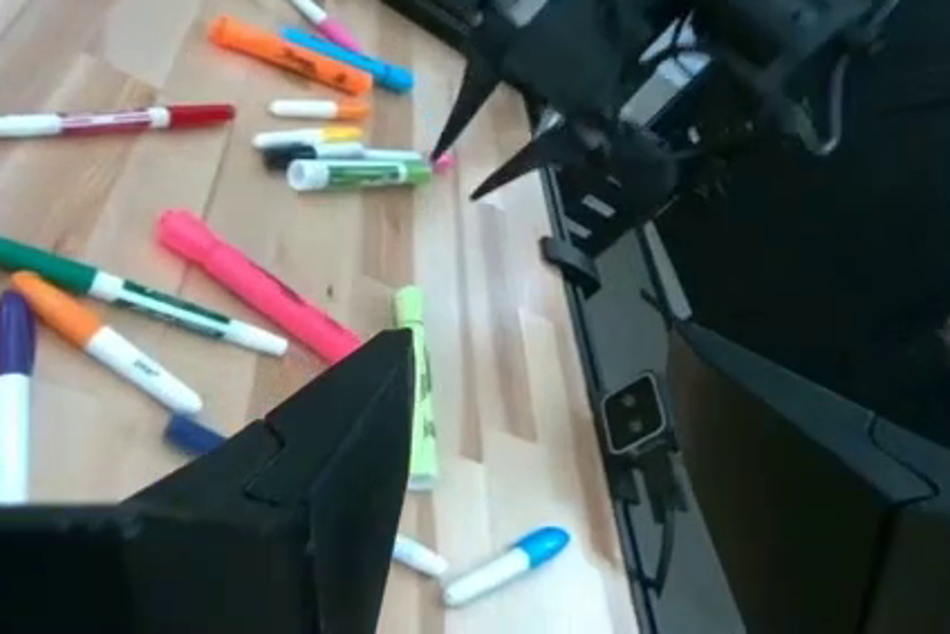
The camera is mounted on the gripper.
Q1. How far left or right should I steer the arm to line up with the yellow highlighter @ (411,296)?
[a] left: 52 mm
[b] right: 52 mm
A1. a

Q2. How far left or right should I steer the arm to line up with the red marker @ (166,117)?
[a] right: 183 mm
[b] left: 183 mm
A2. b

Q3. How far must the end effector move forward until its tips are level with the yellow highlighter @ (411,296)?
[a] 147 mm
[b] 75 mm
[c] 287 mm
[d] 39 mm
A3. c

Q4. How close are the fingertips to the blue marker @ (534,552), distance-wise?
[a] 621 mm
[b] 285 mm
A4. b

